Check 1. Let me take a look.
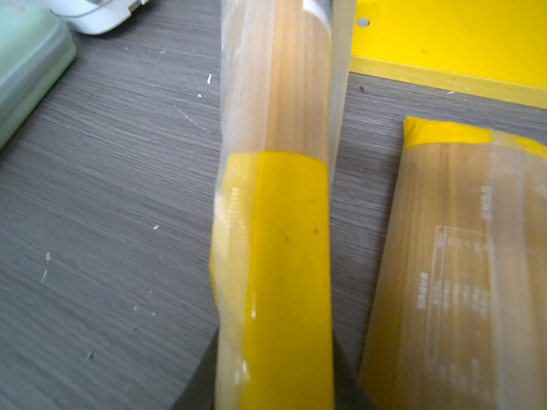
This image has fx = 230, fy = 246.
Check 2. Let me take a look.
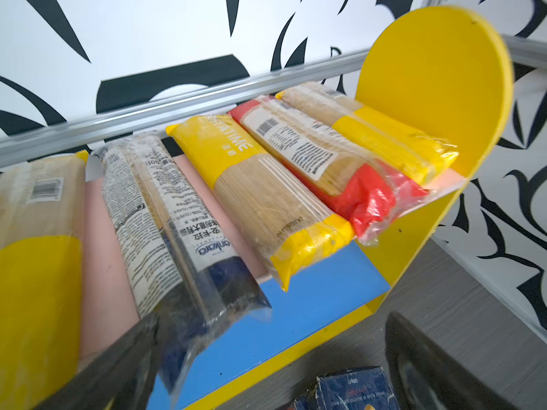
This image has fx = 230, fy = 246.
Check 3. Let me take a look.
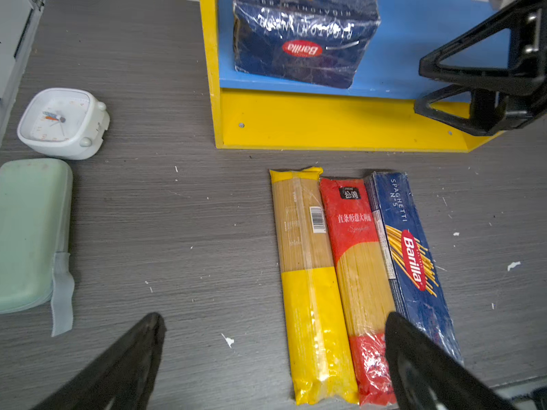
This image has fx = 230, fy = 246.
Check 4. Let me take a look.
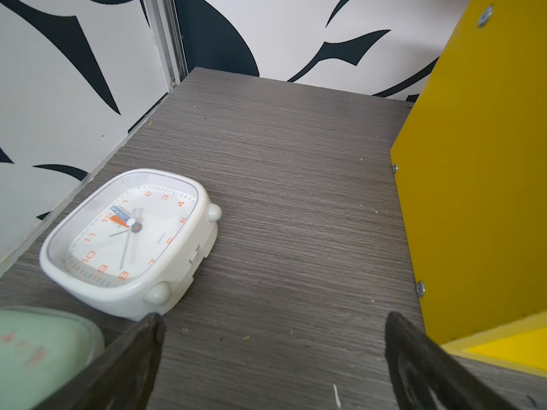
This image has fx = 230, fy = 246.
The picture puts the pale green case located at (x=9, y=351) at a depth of 10.8cm.
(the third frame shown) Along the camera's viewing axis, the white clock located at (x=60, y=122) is 31.2cm out.
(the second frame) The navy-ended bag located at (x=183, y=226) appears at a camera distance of 19.1cm.
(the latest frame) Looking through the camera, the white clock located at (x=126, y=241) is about 14.4cm away.
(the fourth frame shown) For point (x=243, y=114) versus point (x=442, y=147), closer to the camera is point (x=442, y=147).
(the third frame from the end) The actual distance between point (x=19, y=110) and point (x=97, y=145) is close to 10.5cm.
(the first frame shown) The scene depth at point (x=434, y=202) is 10.3cm.
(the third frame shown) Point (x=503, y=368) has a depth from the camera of 35.9cm.
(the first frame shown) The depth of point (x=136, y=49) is 19.6cm.
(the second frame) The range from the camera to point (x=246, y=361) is 39.0cm.
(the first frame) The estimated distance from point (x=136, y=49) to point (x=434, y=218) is 25.3cm.
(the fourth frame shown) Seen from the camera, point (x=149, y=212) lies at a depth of 16.2cm.
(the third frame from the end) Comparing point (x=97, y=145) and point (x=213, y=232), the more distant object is point (x=97, y=145).
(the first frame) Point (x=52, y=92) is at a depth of 19.0cm.
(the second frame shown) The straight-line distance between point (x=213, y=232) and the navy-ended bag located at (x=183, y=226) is 2.6cm.
